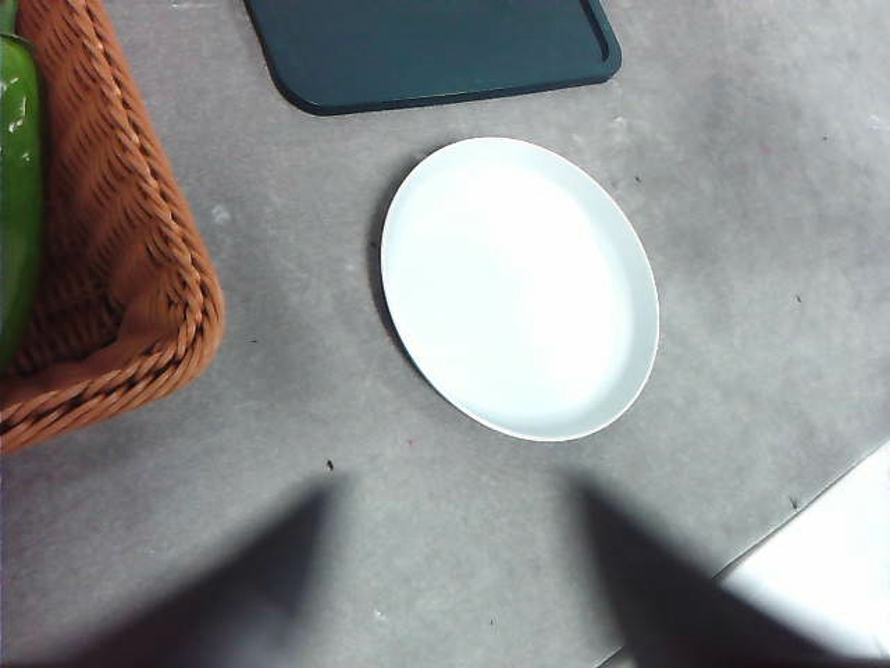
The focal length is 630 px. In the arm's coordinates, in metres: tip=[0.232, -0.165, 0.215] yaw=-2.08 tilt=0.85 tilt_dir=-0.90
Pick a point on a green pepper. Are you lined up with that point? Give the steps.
Green pepper: at (20, 80)
Where the gripper would land if it went straight down: (288, 559)
Offset right in the picture ≈ -0.135 m
Offset up in the picture ≈ 0.173 m
Picture right, in the arm's axes = (cos(yaw), sin(yaw)) = (cos(-2.08), sin(-2.08)) = (-0.487, -0.873)
Picture up, in the arm's axes = (-sin(yaw), cos(yaw)) = (0.873, -0.487)
Move = offset right · picture right + offset up · picture up = -0.135 · (-0.487, -0.873) + 0.173 · (0.873, -0.487) = (0.217, 0.034) m
Goal = tip + move = (0.232, -0.165) + (0.217, 0.034) = (0.449, -0.131) m
Distance to move = √(0.217² + 0.034²) = 0.220 m
Lined up (within 0.02 m)? 0.220 ≥ 0.02, so no
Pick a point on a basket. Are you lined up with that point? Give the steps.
Basket: at (125, 327)
Where the gripper would land if it went straight down: (288, 559)
Offset right in the picture ≈ -0.081 m
Offset up in the picture ≈ 0.089 m
Picture right, in the arm's axes = (cos(yaw), sin(yaw)) = (cos(-2.08), sin(-2.08)) = (-0.487, -0.873)
Picture up, in the arm's axes = (-sin(yaw), cos(yaw)) = (0.873, -0.487)
Move = offset right · picture right + offset up · picture up = -0.081 · (-0.487, -0.873) + 0.089 · (0.873, -0.487) = (0.117, 0.027) m
Goal = tip + move = (0.232, -0.165) + (0.117, 0.027) = (0.349, -0.138) m
Distance to move = √(0.117² + 0.027²) = 0.120 m
Lined up (within 0.02 m)? 0.120 ≥ 0.02, so no
